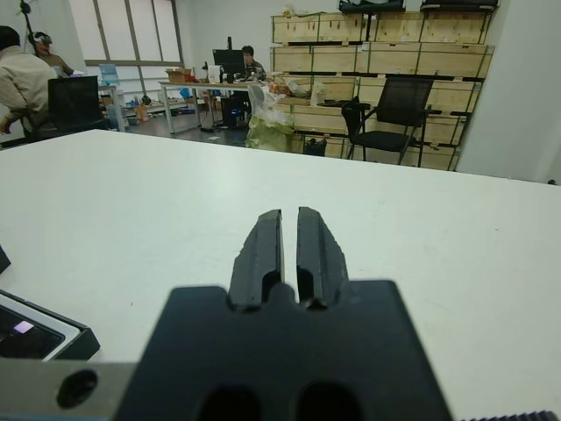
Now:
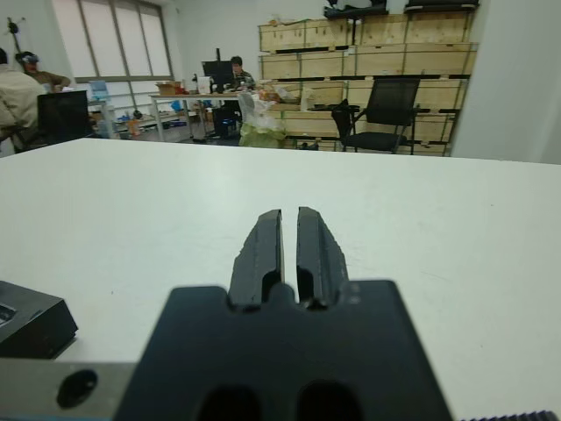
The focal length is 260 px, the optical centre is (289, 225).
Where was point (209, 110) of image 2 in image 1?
[217, 98]
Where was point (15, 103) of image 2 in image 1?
[26, 85]
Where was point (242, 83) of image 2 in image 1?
[252, 74]
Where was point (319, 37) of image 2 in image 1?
[333, 31]
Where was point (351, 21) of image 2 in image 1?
[366, 16]
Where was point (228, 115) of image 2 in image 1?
[237, 105]
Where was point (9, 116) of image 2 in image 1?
[20, 98]
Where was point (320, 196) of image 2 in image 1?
[324, 207]
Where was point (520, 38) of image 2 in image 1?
[537, 43]
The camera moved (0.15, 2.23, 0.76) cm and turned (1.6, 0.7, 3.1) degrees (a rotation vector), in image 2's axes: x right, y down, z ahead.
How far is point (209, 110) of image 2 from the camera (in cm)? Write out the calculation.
Match in image 1: (217, 98)
Lens distortion: small
Without the rotation = (217, 98) rotated by (-1.6, -0.7, -3.1) degrees = (208, 111)
Disparity in x = 208 - 209 = -1 px, too small to triangulate
Estimated depth ≈ 453.9 cm
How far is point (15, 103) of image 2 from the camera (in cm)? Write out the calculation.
Match in image 1: (26, 85)
Lens distortion: too large to triangulate
Estimated depth ≈ 168.7 cm
